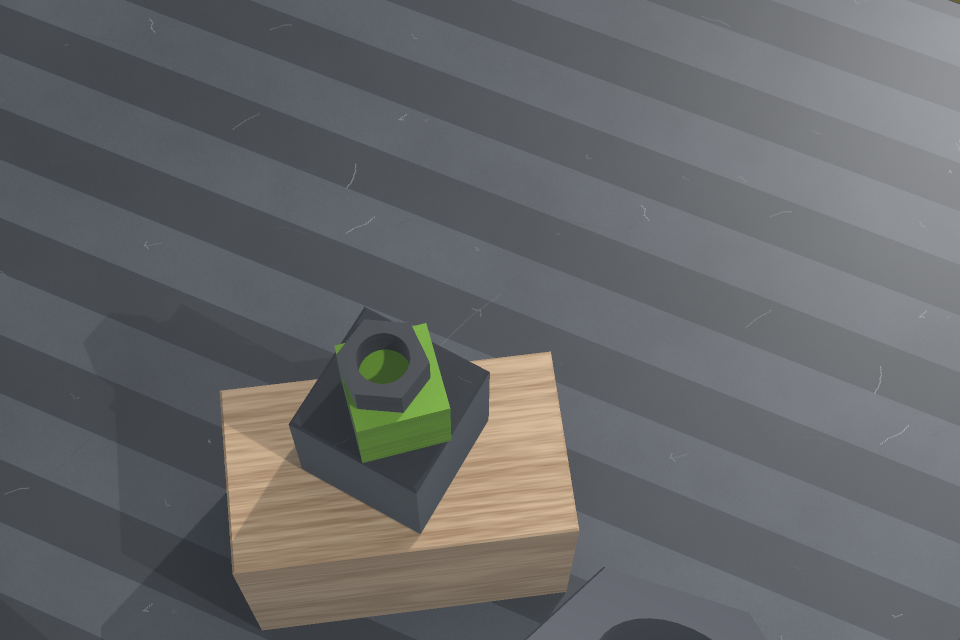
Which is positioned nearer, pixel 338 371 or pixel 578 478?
pixel 338 371

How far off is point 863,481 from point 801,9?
0.589 feet

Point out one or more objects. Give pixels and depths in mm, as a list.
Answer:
- nut (384, 340): 391 mm

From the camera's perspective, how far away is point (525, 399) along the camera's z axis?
0.456 m

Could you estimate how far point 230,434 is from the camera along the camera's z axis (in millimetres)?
452

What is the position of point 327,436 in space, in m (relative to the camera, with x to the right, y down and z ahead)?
(-0.039, 0.030, 0.412)

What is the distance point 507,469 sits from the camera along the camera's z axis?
44.8cm

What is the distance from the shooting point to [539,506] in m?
0.444

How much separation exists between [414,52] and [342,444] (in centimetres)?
21.4

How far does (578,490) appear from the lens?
20.36 inches

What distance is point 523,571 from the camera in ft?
1.555

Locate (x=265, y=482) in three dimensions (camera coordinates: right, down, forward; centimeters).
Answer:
(-5.9, 4.5, 44.6)

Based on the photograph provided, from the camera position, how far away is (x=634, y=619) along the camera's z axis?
185 millimetres

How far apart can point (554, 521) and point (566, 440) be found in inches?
3.29

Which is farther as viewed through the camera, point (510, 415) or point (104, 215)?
point (104, 215)

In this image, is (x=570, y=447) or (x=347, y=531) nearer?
(x=347, y=531)

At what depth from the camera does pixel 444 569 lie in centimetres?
46.1

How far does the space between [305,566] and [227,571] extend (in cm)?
7.5
